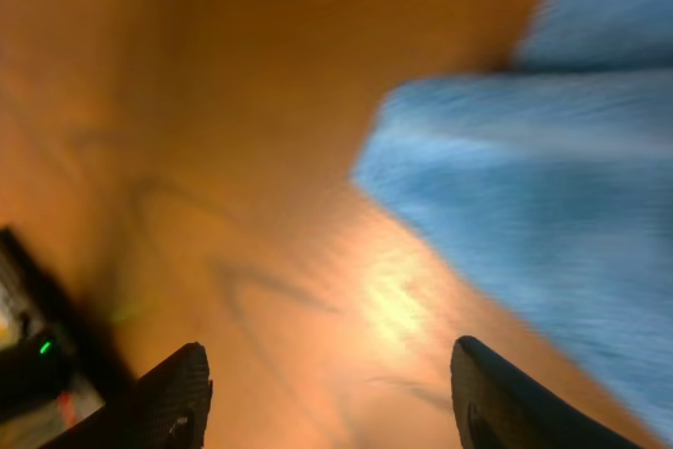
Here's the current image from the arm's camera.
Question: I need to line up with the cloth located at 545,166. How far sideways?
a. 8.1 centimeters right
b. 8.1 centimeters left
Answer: a.

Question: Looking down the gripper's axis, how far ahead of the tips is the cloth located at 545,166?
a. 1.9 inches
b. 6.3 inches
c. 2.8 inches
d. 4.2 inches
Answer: c.

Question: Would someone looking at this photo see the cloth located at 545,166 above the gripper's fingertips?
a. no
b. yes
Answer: b.

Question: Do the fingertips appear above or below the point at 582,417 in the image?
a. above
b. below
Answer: a.

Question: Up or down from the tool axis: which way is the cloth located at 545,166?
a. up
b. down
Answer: a.

